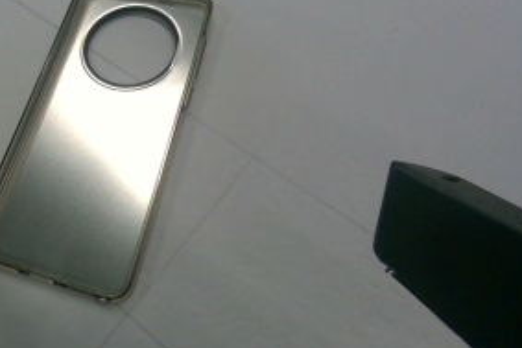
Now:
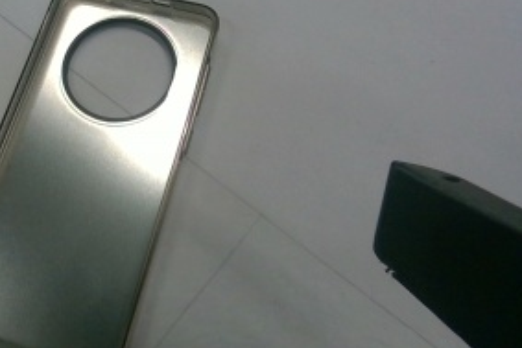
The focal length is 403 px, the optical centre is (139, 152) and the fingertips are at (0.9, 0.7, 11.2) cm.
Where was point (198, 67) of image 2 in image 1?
[195, 42]
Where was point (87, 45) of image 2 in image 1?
[104, 30]
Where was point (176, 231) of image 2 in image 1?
[181, 170]
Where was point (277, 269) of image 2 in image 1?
[269, 199]
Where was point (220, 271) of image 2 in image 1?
[220, 202]
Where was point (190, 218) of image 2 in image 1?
[193, 160]
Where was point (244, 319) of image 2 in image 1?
[241, 241]
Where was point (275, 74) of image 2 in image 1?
[262, 45]
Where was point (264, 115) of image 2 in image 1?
[253, 77]
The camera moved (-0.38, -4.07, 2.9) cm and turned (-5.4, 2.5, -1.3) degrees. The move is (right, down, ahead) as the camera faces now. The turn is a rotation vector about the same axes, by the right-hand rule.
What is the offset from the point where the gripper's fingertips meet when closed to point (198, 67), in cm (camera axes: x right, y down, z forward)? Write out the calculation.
Match in image 1: (195, 42)
Lens distortion: small
Without the rotation = (195, 42) rotated by (5.4, -2.5, 1.3) degrees = (182, 2)
Disparity in y = 2 - 67 = -65 px
Pixels from centre = 2 - 152 = -150 px
Depth = (focal length * move down - pixels from centre * move ahead) / disparity = (403 * (-4.07) - (-150) * 2.9) / (-65) = (-1640.21 - (-435)) / (-65) = -1205.21 / (-65) = 18.5 cm
Right of the camera = (x - centre x) * depth / focal length = (198 - 139) * 18.5 / 403 = 2.7 cm
Down from the camera = (y - centre y) * depth / focal length = (67 - 152) * 18.5 / 403 = -3.9 cm
From the fingertips = (right, down, depth) - fingertips = (2.7, -3.9, 18.5) - (0.9, 0.7, 11.2) = (1.8, -4.6, 7.3) cm
Between the fingers? no
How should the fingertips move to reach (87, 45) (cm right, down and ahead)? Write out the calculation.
Match in image 1: (104, 30)
Lens distortion: small
Without the rotation = (104, 30) rotated by (5.4, -2.5, 1.3) degrees = (88, -15)
Disparity in y = -15 - 45 = -60 px
Pixels from centre = -15 - 152 = -167 px
Depth = (focal length * move down - pixels from centre * move ahead) / disparity = (403 * (-4.07) - (-167) * 2.9) / (-60) = (-1640.21 - (-484.3)) / (-60) = -1155.91 / (-60) = 19.3 cm
Right of the camera = (x - centre x) * depth / focal length = (87 - 139) * 19.3 / 403 = -2.5 cm
Down from the camera = (y - centre y) * depth / focal length = (45 - 152) * 19.3 / 403 = -5.1 cm
From the fingertips = (right, down, depth) - fingertips = (-2.5, -5.1, 19.3) - (0.9, 0.7, 11.2) = (-3.4, -5.8, 8.1) cm
Between the fingers? no
